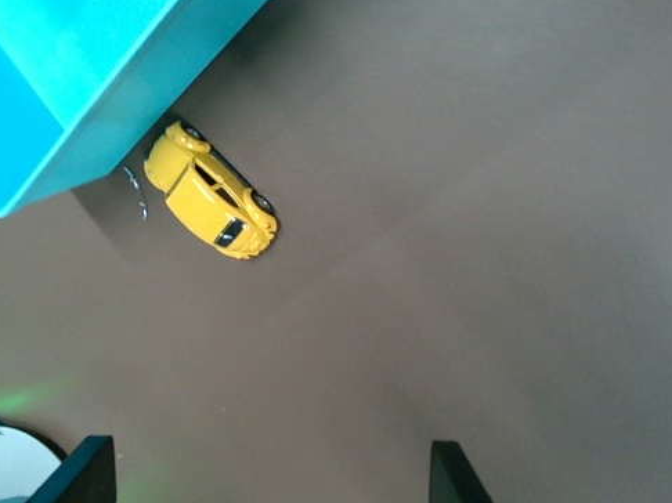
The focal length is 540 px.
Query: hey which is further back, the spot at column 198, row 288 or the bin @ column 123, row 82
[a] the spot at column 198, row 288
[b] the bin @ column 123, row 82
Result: [a]
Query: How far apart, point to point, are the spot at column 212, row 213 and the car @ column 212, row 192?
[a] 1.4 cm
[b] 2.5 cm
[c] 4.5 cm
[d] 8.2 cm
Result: [a]
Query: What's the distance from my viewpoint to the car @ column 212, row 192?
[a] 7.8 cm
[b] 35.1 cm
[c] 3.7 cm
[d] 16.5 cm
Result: [b]
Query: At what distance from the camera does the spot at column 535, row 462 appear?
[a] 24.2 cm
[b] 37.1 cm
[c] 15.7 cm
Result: [b]
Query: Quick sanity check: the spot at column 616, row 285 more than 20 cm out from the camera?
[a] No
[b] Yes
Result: [b]
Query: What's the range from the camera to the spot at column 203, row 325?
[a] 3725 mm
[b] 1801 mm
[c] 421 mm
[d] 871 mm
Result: [c]
